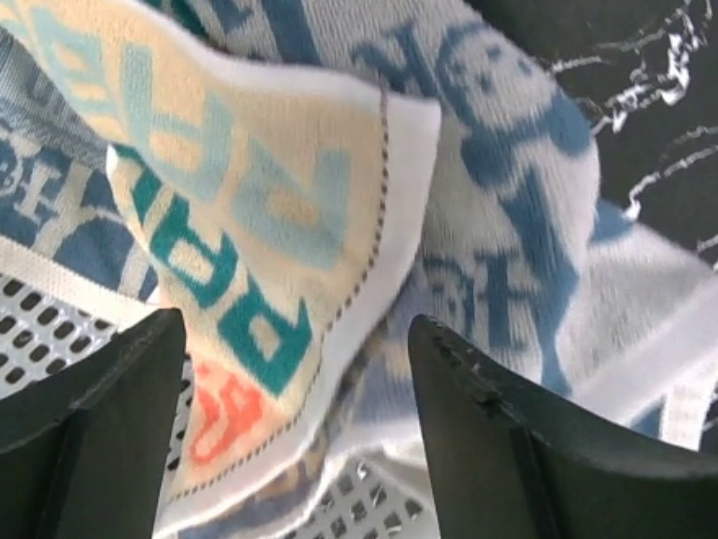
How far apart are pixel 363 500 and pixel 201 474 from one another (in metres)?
0.063

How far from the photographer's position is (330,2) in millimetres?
150

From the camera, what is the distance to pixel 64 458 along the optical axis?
7.7 cm

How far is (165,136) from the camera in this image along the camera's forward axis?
179 millimetres

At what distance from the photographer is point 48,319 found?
26.8 cm

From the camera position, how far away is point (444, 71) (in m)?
0.146

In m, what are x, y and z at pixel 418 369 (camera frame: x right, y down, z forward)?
(0.013, 0.023, 0.146)

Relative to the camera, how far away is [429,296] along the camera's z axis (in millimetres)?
167

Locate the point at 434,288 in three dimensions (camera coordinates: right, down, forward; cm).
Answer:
(1.9, 0.5, 16.6)

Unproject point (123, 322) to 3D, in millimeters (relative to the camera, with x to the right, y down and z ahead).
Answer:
(-102, 23, 268)

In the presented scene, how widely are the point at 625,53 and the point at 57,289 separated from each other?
0.902 feet

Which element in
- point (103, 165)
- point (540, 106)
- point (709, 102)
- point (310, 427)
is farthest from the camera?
point (709, 102)

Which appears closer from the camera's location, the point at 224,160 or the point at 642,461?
the point at 642,461

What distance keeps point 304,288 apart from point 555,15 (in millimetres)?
186

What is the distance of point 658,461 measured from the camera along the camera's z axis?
0.071 m

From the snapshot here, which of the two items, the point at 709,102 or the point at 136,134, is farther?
the point at 709,102

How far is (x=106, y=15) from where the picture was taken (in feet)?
0.529

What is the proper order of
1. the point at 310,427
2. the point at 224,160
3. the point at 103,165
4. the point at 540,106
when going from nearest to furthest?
1. the point at 540,106
2. the point at 224,160
3. the point at 310,427
4. the point at 103,165

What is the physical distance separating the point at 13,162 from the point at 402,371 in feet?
0.574

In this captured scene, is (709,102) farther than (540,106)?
Yes

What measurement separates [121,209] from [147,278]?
0.107ft

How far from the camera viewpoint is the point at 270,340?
0.211 meters

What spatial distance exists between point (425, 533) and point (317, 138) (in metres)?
0.153
